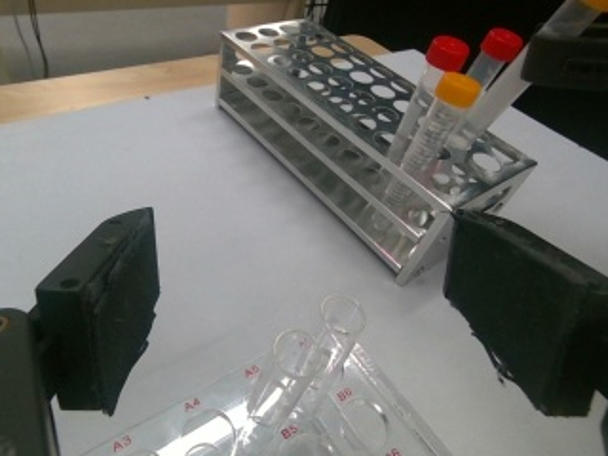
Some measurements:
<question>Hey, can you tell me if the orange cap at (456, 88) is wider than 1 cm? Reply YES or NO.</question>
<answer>YES.</answer>
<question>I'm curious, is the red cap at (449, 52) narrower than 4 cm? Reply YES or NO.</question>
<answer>YES.</answer>
